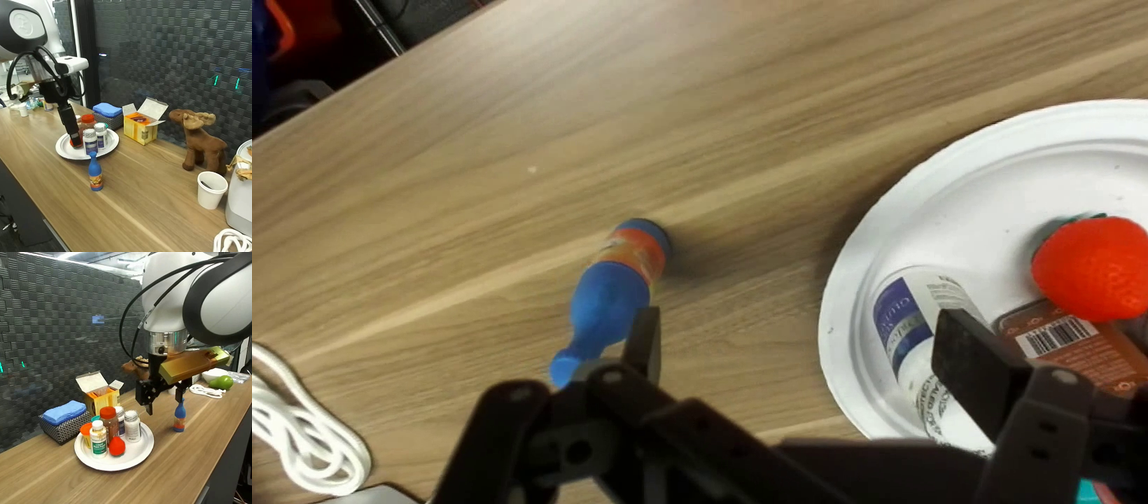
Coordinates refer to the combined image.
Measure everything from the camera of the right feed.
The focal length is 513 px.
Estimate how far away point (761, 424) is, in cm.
32.9
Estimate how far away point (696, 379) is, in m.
0.319
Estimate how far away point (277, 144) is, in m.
0.285
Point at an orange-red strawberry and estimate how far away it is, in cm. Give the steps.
Location: (1092, 269)
Opposite edges: (1089, 218), (1089, 321)
Span in the image = 321 - 218 = 103 px
True span ≈ 4.4 cm
Depth = focal length × true span / span in the image = 513 × 4.4 / 103 = 21.9 cm
